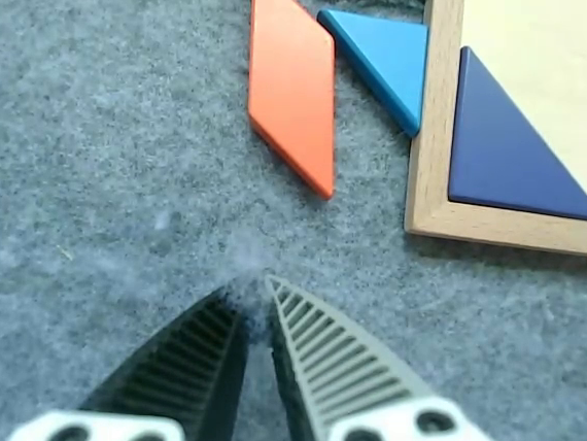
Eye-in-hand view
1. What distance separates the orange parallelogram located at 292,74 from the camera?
Approximately 14 cm.
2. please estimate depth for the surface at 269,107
Approximately 13 cm.
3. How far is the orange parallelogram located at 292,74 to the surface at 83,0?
Approximately 7 cm.
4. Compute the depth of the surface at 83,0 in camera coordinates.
Approximately 14 cm.
